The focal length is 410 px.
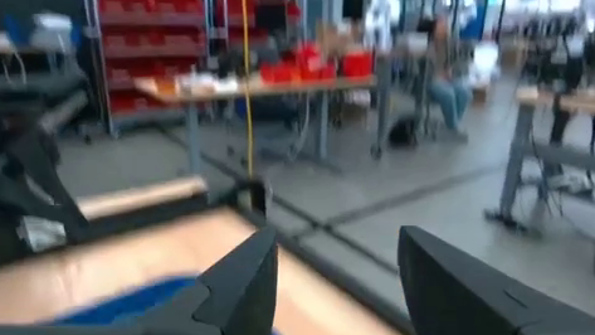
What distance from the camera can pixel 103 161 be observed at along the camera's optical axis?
3559 mm

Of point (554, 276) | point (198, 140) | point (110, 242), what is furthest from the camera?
point (198, 140)

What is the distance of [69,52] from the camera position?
12.113 feet

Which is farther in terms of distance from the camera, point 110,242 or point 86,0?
point 86,0

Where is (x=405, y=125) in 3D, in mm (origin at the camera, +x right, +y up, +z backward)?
(1060, 411, -3983)

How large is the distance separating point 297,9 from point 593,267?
4043 millimetres

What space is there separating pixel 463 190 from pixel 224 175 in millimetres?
1874

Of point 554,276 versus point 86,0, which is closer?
point 554,276

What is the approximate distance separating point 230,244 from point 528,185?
258.3cm

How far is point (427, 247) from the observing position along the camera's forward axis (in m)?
0.088

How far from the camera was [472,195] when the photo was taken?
3.012 metres

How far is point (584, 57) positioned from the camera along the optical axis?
2.487 metres

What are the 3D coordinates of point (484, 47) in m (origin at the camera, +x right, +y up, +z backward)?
(2.268, 1.452, -4.899)

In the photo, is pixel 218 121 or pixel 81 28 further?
pixel 218 121

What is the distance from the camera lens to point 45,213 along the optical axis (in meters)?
0.302

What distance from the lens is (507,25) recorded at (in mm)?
4709

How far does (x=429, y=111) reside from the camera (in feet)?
13.510

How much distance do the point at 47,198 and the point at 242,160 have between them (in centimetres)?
334.3

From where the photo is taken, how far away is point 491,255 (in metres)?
2.248

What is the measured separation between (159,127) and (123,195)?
3920 mm

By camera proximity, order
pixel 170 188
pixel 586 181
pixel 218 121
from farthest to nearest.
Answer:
pixel 218 121 → pixel 586 181 → pixel 170 188

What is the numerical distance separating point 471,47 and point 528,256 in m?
3.501

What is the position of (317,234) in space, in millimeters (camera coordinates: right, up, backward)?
(120, -404, -2432)
